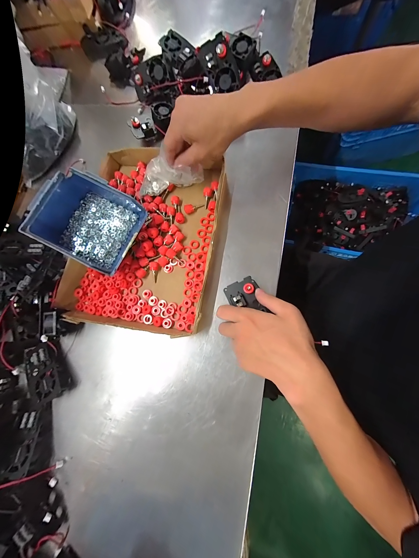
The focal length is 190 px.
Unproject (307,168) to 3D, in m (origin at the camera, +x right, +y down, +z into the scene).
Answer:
(0.449, -0.508, 0.881)

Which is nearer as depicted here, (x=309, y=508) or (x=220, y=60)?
(x=220, y=60)

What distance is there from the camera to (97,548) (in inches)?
10.50

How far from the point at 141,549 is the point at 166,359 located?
0.246m

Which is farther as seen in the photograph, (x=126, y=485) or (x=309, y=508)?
(x=309, y=508)

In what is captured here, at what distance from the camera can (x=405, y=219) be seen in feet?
2.715

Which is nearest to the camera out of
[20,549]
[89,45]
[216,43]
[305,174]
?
[20,549]

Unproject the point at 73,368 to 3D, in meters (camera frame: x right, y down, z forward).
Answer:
(-0.232, 0.153, 0.329)

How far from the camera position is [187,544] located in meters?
0.274

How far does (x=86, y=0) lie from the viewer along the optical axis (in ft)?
1.458

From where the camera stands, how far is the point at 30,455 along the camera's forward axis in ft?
0.891

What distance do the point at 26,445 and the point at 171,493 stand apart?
22.3cm

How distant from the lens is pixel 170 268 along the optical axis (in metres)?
0.334

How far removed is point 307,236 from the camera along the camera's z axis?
0.912 metres

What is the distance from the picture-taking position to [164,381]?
30.4 centimetres

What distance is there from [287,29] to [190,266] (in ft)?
1.894

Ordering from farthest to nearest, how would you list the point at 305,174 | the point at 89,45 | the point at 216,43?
the point at 305,174
the point at 89,45
the point at 216,43

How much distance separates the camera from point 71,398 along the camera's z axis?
0.312 meters

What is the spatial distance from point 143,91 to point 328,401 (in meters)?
0.627

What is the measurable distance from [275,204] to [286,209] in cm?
2.4

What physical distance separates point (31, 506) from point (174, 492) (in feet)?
0.641

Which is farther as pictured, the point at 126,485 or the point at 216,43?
the point at 216,43

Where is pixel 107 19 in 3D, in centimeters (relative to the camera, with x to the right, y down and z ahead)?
(-25.9, -65.7, 48.8)
